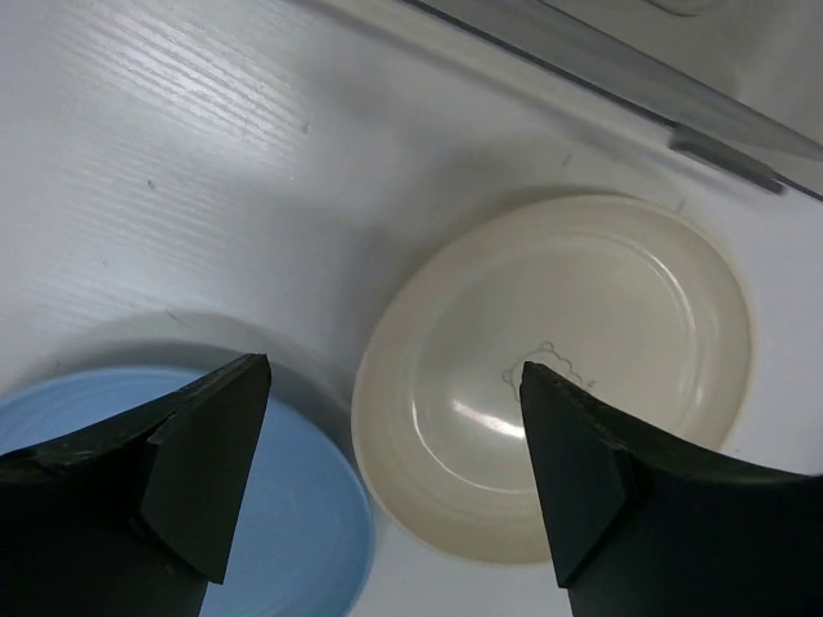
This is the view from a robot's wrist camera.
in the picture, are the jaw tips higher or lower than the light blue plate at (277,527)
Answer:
Higher
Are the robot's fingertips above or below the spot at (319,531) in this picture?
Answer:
Above
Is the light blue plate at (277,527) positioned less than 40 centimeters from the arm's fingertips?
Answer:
Yes
